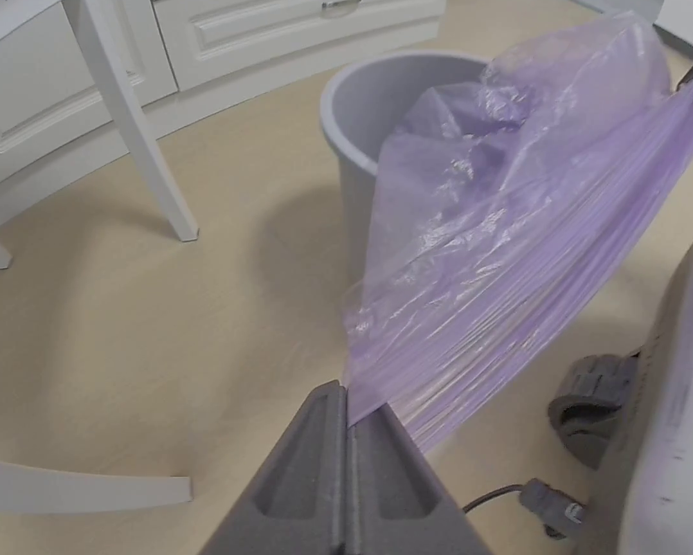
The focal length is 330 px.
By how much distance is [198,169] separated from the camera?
54.0cm

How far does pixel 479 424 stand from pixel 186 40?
2.408ft

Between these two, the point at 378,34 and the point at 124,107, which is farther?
the point at 378,34

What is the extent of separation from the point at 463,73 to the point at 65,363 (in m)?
0.593

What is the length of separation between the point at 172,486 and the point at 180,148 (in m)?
0.561

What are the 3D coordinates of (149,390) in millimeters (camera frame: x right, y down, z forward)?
(-230, 141, 356)

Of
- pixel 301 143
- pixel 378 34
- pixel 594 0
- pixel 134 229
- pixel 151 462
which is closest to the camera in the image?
pixel 151 462

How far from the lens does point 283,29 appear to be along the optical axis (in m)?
0.563

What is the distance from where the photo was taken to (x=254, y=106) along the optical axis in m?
0.643

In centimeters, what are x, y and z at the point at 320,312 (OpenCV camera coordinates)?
(-3.2, 4.4, 41.2)

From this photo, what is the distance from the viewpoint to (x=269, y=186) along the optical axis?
52.1 centimetres

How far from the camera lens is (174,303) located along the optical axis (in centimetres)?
41.4

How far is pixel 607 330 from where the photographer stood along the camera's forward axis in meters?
0.387

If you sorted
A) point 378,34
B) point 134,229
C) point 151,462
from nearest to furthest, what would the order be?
point 151,462
point 134,229
point 378,34

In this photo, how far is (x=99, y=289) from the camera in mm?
417

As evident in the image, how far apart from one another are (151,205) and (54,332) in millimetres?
251

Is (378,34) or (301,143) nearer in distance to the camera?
(301,143)

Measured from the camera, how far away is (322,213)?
0.494 meters

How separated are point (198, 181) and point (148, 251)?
0.154m

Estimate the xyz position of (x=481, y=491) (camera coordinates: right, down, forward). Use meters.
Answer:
(0.136, 0.225, 0.307)

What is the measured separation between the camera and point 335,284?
0.434 meters

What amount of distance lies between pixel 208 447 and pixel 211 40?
2.139ft

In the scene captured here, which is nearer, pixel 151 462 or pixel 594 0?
pixel 151 462
